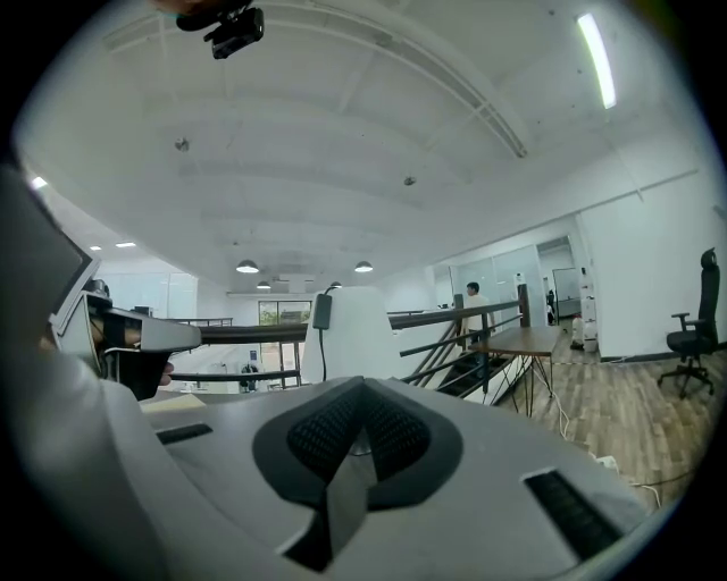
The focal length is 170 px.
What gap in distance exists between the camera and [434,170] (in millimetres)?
2758

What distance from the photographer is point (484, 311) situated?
4.736ft

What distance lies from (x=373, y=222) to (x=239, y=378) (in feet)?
15.01

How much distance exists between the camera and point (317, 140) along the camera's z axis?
203.9cm

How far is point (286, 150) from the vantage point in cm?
211.8

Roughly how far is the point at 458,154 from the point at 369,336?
3588 mm

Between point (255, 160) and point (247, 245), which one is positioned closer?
point (255, 160)

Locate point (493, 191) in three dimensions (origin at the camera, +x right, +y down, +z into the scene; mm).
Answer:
(2468, -1875, 2527)

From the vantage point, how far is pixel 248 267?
329.2 centimetres

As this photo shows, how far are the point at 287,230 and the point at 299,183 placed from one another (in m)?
1.64

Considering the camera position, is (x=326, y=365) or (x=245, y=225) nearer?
(x=326, y=365)

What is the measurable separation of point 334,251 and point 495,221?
15.204 ft

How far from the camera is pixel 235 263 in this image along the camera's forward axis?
5441 mm

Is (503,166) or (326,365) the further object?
(503,166)

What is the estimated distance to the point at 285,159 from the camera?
90.20 inches

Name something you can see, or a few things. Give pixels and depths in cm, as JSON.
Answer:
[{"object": "lamp", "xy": [347, 335], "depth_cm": 28.7}]

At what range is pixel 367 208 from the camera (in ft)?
12.76

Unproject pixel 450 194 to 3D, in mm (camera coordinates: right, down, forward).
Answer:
(1946, -2138, 3319)
